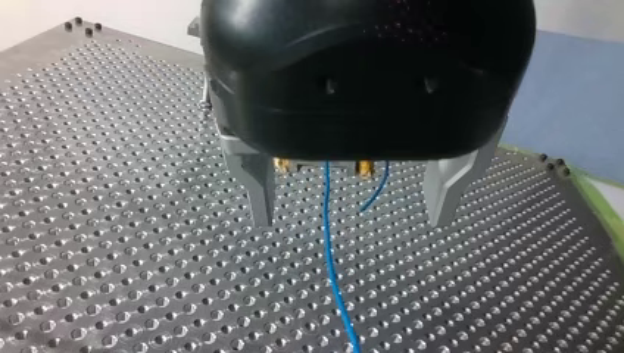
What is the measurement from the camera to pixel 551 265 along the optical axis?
50.3cm

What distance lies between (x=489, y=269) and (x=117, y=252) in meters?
0.356

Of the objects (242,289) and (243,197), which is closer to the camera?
(242,289)

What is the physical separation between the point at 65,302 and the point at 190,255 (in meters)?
0.096

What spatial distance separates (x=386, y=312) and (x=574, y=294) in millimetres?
228

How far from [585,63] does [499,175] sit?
481 mm

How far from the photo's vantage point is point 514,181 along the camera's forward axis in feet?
2.133

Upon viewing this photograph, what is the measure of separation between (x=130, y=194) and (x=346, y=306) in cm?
22.1

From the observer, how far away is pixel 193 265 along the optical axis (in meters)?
0.365

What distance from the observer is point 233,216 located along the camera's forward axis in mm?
426

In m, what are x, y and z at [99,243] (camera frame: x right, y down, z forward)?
(-0.173, 0.042, 0.357)

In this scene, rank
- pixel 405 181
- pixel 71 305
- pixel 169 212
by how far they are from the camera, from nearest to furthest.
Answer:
pixel 71 305 < pixel 169 212 < pixel 405 181

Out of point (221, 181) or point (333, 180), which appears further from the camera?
point (333, 180)

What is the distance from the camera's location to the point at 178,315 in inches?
12.74

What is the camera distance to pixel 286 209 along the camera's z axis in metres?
0.456

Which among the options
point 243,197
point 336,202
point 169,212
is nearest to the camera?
point 169,212

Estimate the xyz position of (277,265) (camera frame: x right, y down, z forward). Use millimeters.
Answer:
(-35, 66, 389)

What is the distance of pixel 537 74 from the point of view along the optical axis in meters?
0.986

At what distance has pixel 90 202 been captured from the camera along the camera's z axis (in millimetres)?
391

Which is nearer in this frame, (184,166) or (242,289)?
(242,289)

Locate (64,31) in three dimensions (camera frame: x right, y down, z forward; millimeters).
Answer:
(-366, -230, 648)

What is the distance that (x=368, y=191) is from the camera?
0.523m

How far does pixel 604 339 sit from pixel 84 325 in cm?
44.8
